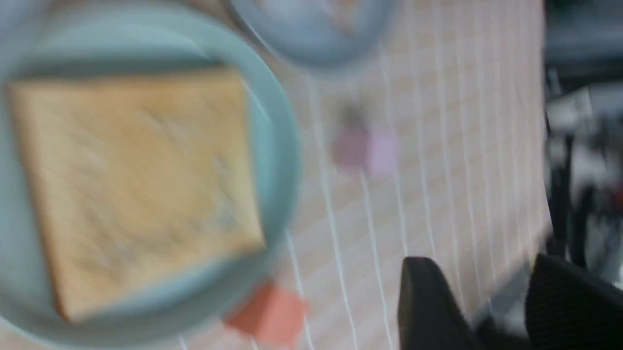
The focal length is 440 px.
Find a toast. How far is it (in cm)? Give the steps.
Location: (135, 140)
Opposite edges: (34, 203), (252, 173)
Size in pixels = sqrt((252 - 34)**2 + (203 - 173)**2) = 220 px
True size ~ 11.7 cm
Depth = focal length * true size / size in pixels = 440 * 11.7 / 220 = 23.4 cm
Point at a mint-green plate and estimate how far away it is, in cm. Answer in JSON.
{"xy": [122, 37], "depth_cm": 22.8}
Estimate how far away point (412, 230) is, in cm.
45.2
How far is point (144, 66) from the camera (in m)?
0.24
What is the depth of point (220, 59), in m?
0.27
